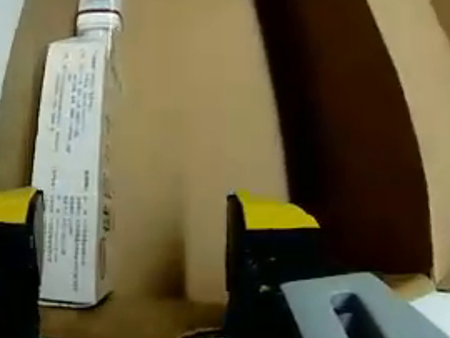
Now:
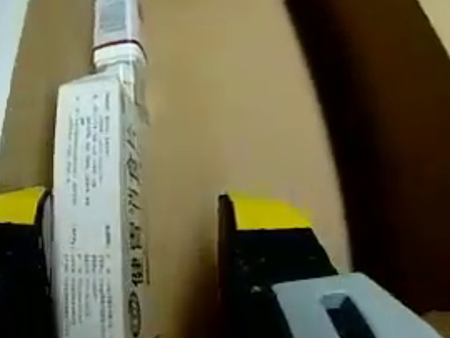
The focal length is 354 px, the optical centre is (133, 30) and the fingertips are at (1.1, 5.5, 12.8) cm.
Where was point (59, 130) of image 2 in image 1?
[46, 83]
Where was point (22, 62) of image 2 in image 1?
[25, 17]
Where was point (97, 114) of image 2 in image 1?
[83, 72]
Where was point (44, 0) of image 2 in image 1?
out of view
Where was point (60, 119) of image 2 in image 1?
[48, 73]
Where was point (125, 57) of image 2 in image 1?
[106, 24]
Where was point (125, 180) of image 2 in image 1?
[103, 133]
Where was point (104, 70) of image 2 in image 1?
[86, 33]
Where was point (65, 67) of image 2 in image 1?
[54, 26]
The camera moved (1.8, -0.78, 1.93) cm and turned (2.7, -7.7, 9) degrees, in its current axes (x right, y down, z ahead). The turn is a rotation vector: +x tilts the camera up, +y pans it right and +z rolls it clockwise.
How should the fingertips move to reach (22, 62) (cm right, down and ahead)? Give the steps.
Same point in image 1: (25, 17)
Lens distortion: small
Corrected for the turn = (25, 17) rotated by (-2.7, 7.7, -9) degrees = (76, 47)
Shift in x = 76 - 22 = 54 px
Pixels from centre = 76 - 133 = -57 px
Depth = (focal length × move right - pixels from centre × move ahead) / shift = (354 × 1.8 - (-57) × 1.93) / 54 = (637.2 - (-110.01)) / 54 = 747.21 / 54 = 13.8 cm
Right of the camera ≈ -4.5 cm
Down from the camera ≈ 1.3 cm
From the fingertips = (right, down, depth) - fingertips = (-4.5, 1.3, 13.8) - (1.1, 5.5, 12.8) = (-5.6, -4.2, 1.0) cm
Between the fingers? no
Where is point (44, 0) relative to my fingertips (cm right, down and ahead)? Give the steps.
Same point in image 1: out of view, so can't triangulate
Estimated depth ≈ 16.6 cm
Right of the camera = (x - centre x) × depth / focal length = (44 - 133) × 16.6 / 354 = -4.2 cm
Down from the camera = (y - centre y) × depth / focal length = (0 - 30) × 16.6 / 354 = -1.4 cm
From the fingertips = (right, down, depth) - fingertips = (-4.2, -1.4, 16.6) - (1.1, 5.5, 12.8) = (-5.3, -6.9, 3.8) cm
Between the fingers? no
